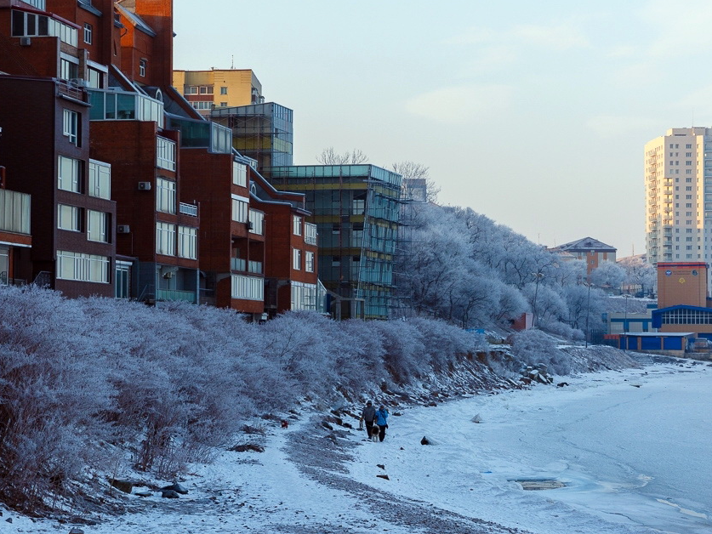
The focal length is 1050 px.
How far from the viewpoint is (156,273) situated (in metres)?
63.5

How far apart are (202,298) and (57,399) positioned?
4742cm

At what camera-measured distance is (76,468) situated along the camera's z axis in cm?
2381

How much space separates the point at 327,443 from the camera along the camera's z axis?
44931 millimetres

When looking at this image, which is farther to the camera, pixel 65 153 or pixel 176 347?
pixel 65 153

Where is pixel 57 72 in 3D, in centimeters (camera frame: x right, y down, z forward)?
(-1768, -1151, 6197)

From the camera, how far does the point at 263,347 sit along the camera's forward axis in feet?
181

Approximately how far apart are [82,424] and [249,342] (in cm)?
2608

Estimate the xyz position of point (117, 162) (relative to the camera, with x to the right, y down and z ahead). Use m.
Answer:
(-14.34, -6.27, 63.17)

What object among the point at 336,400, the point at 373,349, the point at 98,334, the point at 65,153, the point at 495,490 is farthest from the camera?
the point at 373,349

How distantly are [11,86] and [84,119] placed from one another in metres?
4.26

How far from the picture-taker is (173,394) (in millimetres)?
33065

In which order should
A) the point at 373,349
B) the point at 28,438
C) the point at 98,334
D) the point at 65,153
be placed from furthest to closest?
the point at 373,349 > the point at 65,153 > the point at 98,334 > the point at 28,438

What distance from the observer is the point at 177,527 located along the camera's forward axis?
911 inches

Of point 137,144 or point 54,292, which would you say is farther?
point 137,144

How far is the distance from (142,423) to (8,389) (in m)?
7.60

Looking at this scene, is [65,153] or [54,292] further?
[65,153]

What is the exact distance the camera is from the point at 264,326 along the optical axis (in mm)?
64070

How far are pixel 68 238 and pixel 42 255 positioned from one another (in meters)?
1.97

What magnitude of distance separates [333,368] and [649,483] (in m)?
27.2

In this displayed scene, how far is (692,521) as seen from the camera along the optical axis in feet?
113

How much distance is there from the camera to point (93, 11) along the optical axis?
75596mm

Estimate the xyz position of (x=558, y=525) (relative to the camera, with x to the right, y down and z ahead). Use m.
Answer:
(6.03, 7.70, 31.73)
